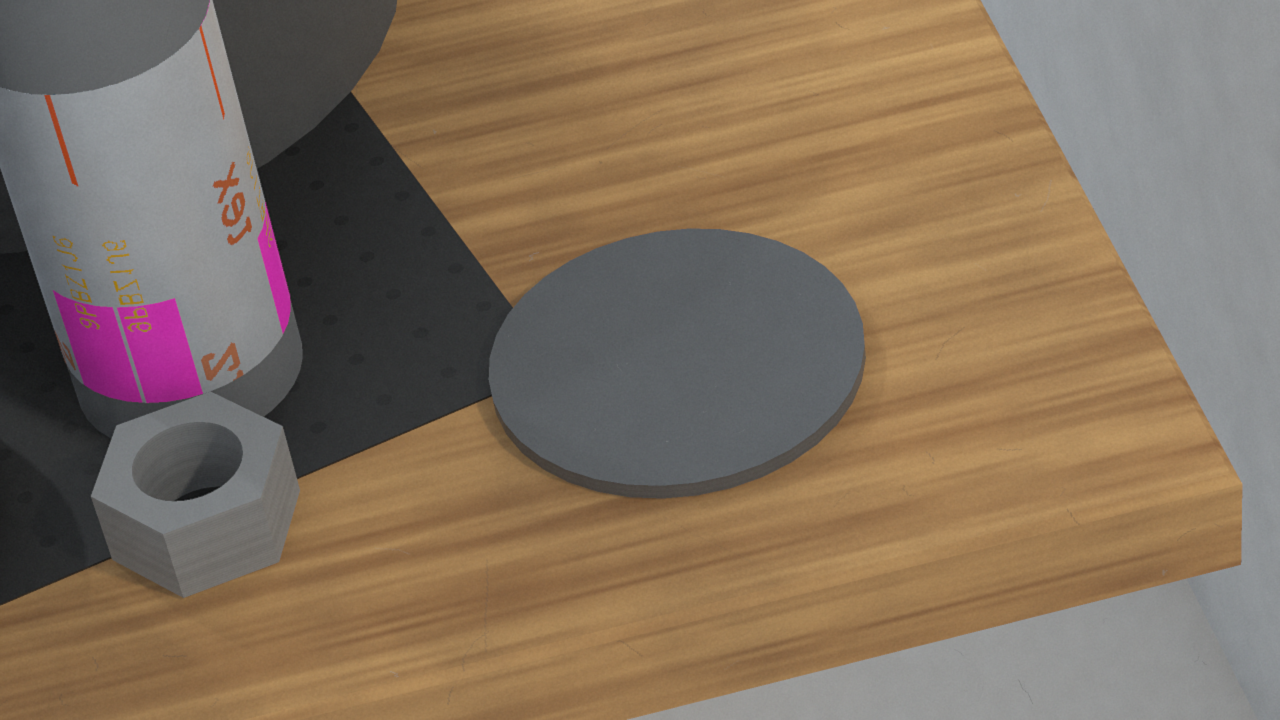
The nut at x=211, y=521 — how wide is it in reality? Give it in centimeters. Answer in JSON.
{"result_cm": 4.4}
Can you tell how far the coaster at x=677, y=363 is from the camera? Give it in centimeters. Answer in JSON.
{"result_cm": 70.8}
